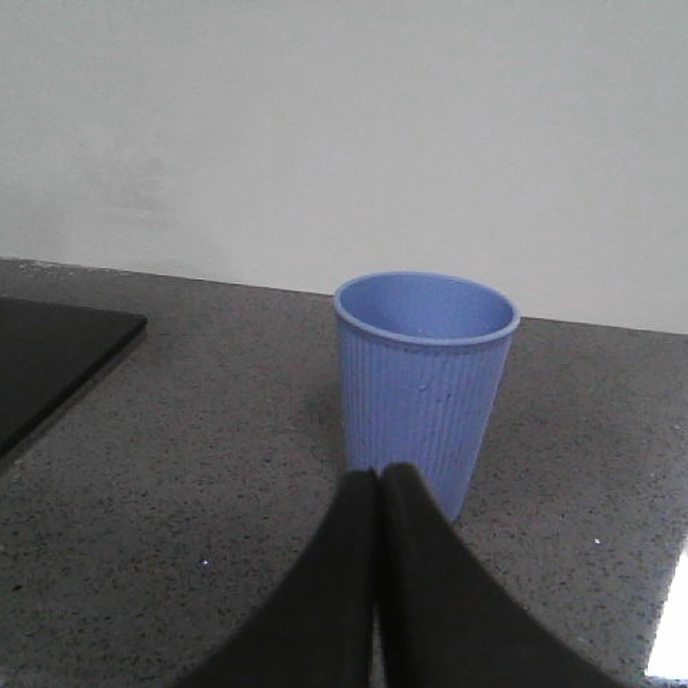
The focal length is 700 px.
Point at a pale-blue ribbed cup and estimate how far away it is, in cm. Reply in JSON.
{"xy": [403, 316], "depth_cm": 33.5}
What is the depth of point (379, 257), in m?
0.58
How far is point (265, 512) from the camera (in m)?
0.33
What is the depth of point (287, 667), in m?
0.06
